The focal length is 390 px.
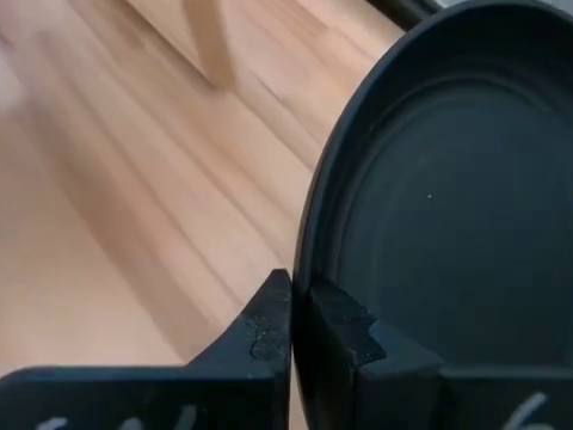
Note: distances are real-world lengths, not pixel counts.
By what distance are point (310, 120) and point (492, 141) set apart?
150mm

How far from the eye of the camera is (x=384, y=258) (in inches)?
5.48

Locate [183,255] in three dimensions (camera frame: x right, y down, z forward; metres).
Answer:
(-0.070, 0.027, 0.256)

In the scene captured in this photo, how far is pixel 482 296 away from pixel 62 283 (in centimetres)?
24.8

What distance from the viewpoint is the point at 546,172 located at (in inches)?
6.52

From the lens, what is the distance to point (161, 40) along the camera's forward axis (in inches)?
12.27

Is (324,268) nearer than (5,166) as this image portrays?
Yes

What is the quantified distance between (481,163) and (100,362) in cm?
23.8

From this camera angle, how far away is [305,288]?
9.6 cm

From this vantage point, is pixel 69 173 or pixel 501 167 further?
pixel 69 173

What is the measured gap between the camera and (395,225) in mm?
141

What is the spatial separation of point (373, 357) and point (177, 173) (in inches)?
9.36

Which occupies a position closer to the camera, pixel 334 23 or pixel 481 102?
pixel 481 102

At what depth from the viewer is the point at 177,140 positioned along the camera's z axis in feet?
0.928

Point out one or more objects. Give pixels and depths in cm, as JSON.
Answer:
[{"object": "dark round plate", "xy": [481, 190], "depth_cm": 15.4}]

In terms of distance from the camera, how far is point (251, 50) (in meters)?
0.307

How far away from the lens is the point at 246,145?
11.04 inches

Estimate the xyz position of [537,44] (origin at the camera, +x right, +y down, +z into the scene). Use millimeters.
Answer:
(95, -65, 153)
